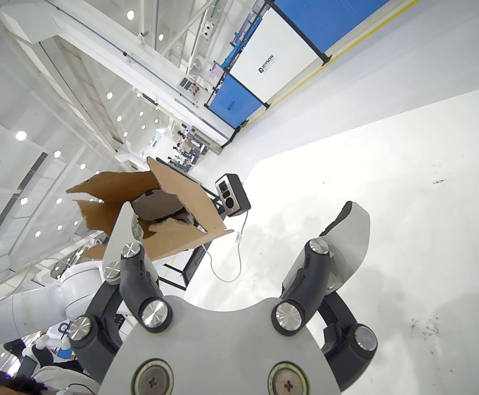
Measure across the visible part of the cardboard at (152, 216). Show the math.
True size ≈ 8.4 cm
Edges: (133, 172), (169, 255)
Size in pixels = sqrt((169 - 133)^2 + (255 - 172)^2) = 90 px
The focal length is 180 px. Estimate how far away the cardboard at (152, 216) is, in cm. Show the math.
Depth = focal length * true size / size in pixels = 180 * 8.4 / 90 = 16.8 cm
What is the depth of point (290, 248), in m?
0.353
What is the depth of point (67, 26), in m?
2.237
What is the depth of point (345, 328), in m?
0.070
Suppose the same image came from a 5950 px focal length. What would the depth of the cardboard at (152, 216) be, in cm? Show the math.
Depth = focal length * true size / size in pixels = 5950 * 8.4 / 90 = 555.3 cm
